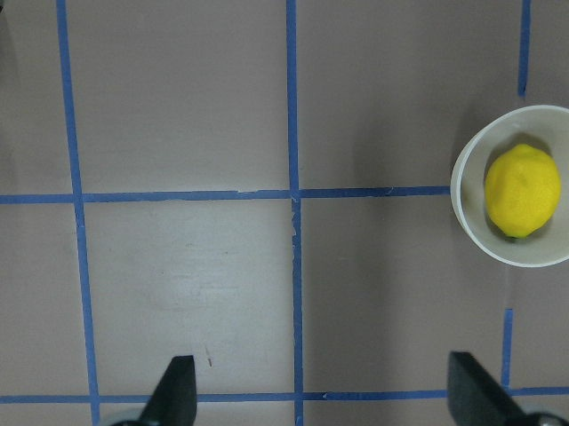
For a straight-on approach to the bowl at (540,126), shift the end effector 9.5 inches right and 4.6 inches up.
Along where the gripper points, the separation between its tips and the bowl is 10.7 inches.
